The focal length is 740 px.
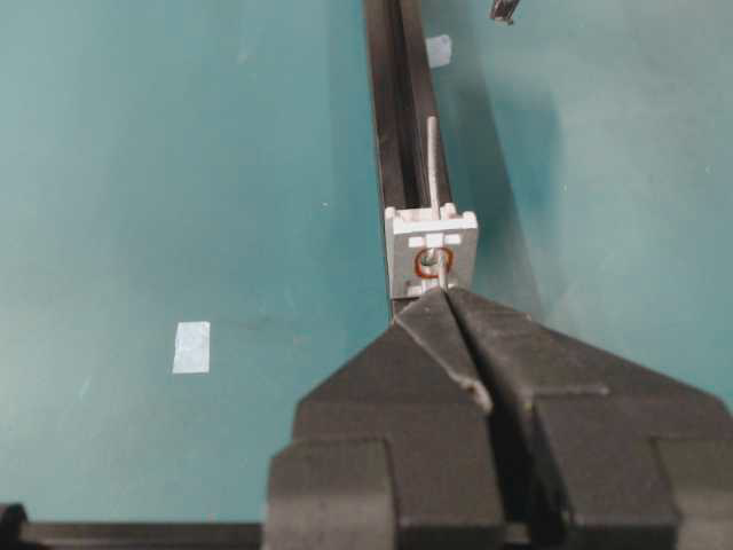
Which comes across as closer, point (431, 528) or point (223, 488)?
point (431, 528)

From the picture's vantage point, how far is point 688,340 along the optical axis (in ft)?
0.723

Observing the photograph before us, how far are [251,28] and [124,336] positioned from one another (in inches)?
6.03

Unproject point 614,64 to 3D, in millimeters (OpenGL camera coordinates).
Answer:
(99, 87, -293)

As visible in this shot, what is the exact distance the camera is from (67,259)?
0.246 metres

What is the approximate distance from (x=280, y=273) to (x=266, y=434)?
0.056 metres

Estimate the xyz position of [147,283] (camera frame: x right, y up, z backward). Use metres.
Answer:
(-0.069, 0.001, -0.239)

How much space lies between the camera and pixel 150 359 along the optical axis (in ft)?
0.732

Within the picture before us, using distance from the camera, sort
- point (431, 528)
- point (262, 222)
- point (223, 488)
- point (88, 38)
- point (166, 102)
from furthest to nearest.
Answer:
point (88, 38) → point (166, 102) → point (262, 222) → point (223, 488) → point (431, 528)

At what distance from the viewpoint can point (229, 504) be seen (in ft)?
0.645

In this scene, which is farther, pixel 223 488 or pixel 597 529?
pixel 223 488

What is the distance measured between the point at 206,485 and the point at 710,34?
0.855ft

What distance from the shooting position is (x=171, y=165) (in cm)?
26.9

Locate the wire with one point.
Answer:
(432,160)

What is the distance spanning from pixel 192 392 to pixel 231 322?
0.084ft

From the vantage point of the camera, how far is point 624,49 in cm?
29.8

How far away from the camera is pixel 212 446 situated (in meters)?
0.206

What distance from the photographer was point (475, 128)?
27.5cm
